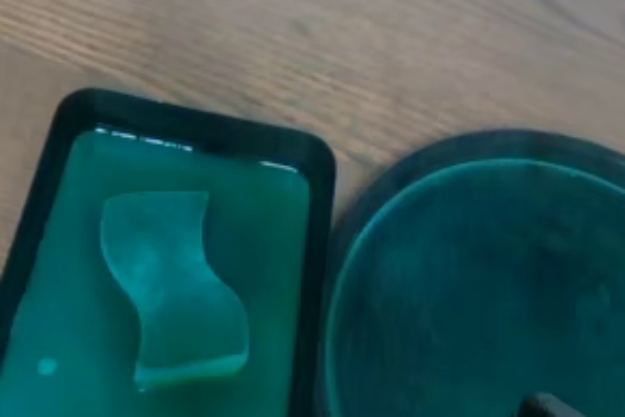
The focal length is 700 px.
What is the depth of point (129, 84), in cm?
52.3
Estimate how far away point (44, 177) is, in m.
0.466
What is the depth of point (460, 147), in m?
0.523
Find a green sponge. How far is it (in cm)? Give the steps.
Location: (192, 310)
Edges: (152, 191), (198, 379)
Apparent size = √((198 − 152)² + (379 − 191)²) = 194 px
Physical size ≈ 11.9 cm
Depth = focal length × physical size ÷ apparent size = 700 × 11.9 ÷ 194 = 42.9 cm
